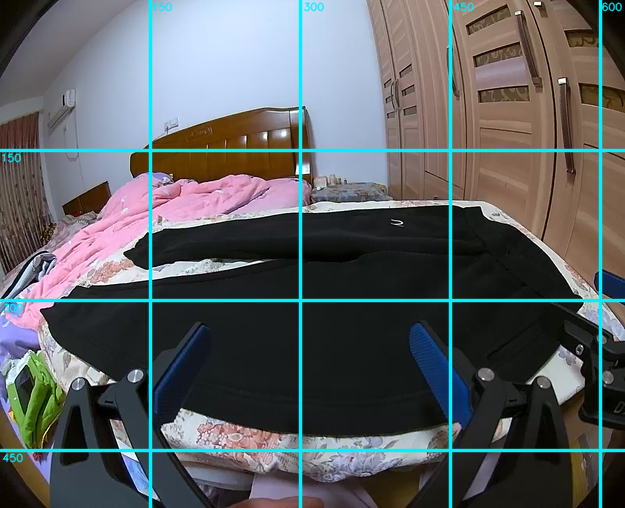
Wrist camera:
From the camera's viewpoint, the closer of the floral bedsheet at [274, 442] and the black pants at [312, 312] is the floral bedsheet.
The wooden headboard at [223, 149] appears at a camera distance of 65.7 inches.
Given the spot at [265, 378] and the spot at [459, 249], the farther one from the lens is the spot at [459, 249].
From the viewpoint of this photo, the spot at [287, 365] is 8.0 inches away.
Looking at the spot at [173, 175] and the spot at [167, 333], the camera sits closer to the spot at [167, 333].
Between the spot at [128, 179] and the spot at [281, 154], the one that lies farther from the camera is the spot at [128, 179].
